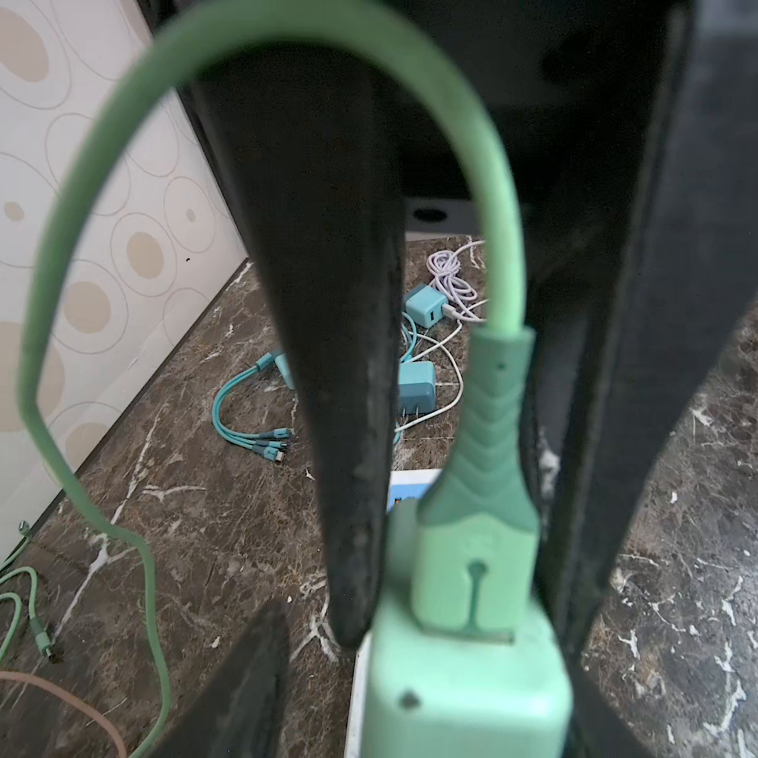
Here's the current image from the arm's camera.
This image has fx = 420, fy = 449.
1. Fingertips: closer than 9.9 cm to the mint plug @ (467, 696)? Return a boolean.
True
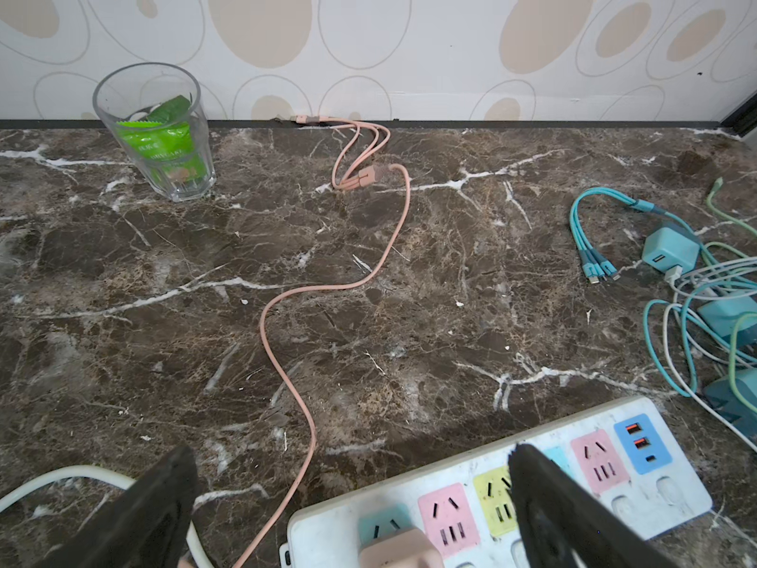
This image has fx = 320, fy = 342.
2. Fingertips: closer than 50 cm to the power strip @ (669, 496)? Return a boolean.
True
